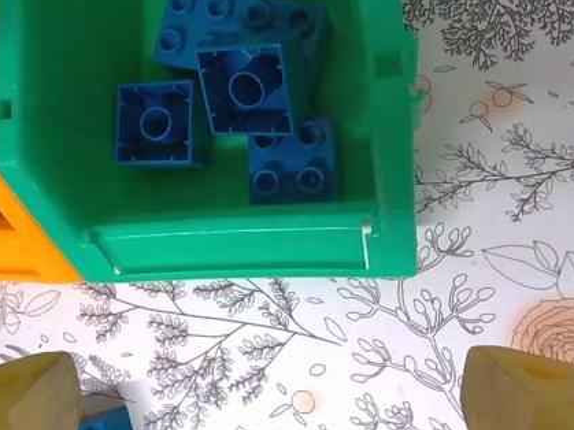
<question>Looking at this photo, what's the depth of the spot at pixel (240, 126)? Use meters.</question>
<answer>0.183 m</answer>
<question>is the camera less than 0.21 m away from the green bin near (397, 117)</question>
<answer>yes</answer>
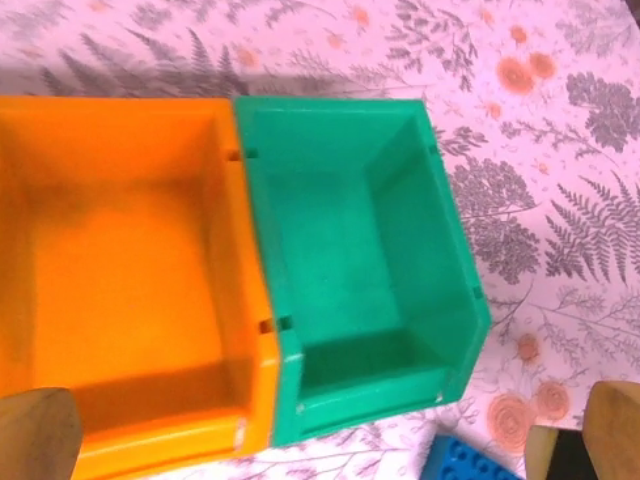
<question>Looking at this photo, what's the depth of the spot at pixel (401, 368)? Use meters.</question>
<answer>0.334 m</answer>
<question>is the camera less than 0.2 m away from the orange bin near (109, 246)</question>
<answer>no</answer>
